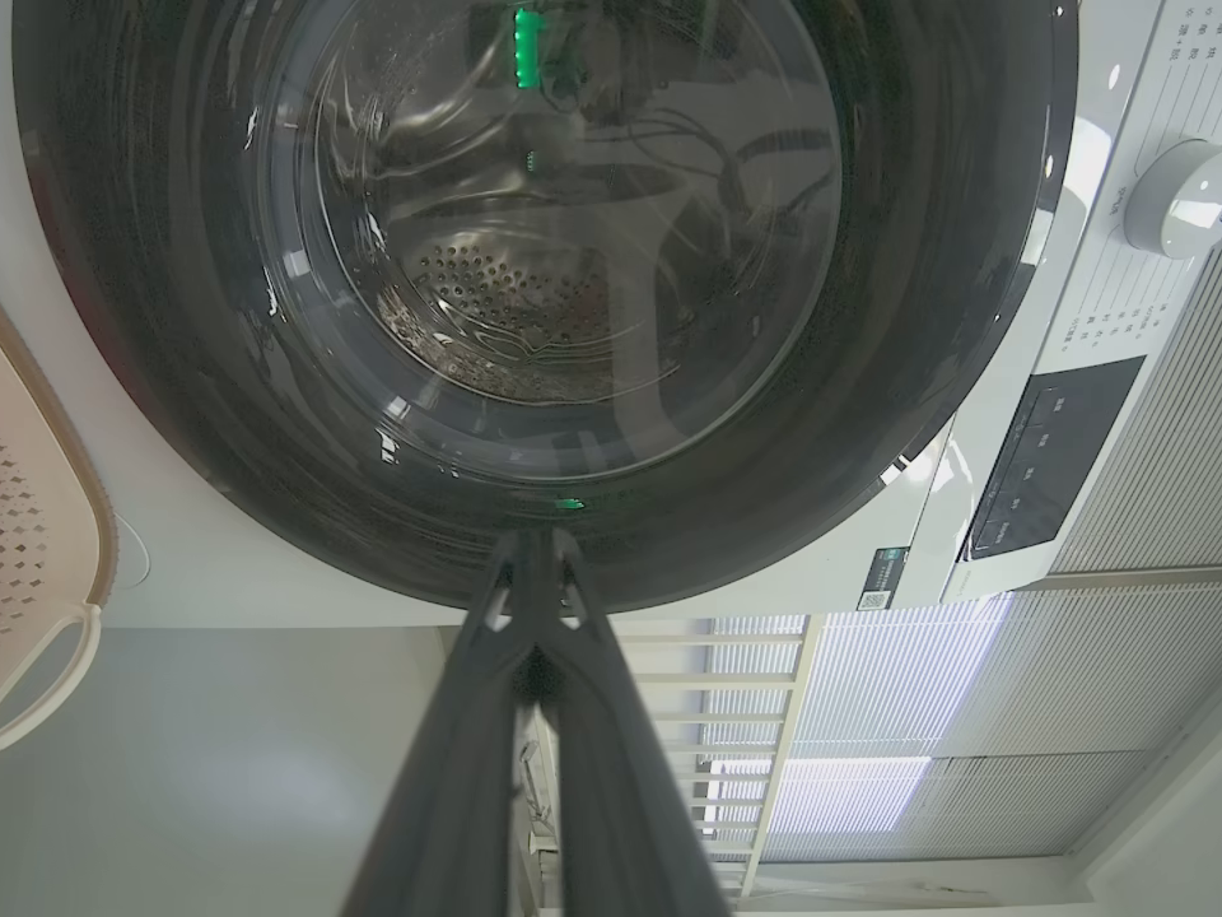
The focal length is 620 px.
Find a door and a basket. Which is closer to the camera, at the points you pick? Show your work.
Door: pixel (138, 319), depth ≈ 33.9 cm
Basket: pixel (51, 536), depth ≈ 43.0 cm
Comparison: 33.9 < 43.0
Closer to the camera: door
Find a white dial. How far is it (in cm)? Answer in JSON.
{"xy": [1189, 198], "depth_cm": 32.2}
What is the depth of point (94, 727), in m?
0.623
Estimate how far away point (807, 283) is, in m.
0.353
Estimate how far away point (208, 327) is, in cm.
34.8
